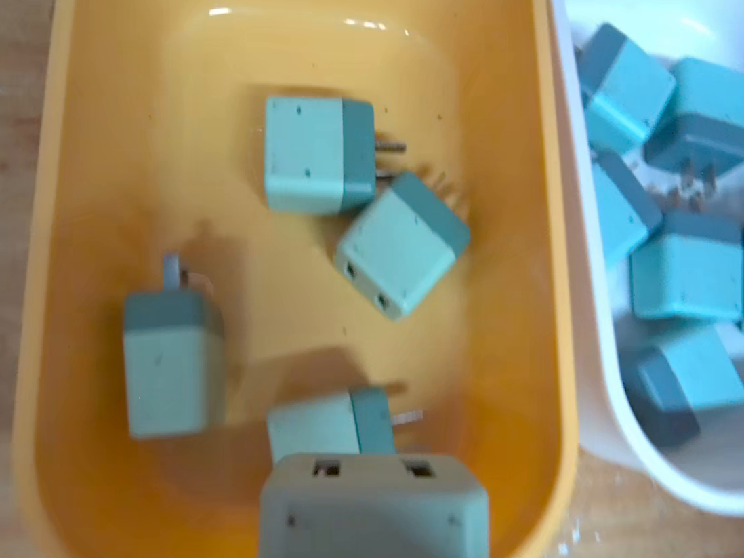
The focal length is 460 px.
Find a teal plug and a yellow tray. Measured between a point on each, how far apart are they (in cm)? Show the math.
Teal plug: pixel (321, 140), depth ~ 18.6 cm
Yellow tray: pixel (190, 30), depth ~ 20.9 cm
Offset in the image plane ~ 8.5 cm
Depth offset = 20.9 - 18.6 = 2.3 cm
Total distance = sqrt(offset in the image plane**2 + depth offset**2) = sqrt(8.5**2 + 2.3**2) = 8.8 cm
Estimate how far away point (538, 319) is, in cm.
16.0
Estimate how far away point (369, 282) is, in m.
0.186
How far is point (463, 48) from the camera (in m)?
0.215
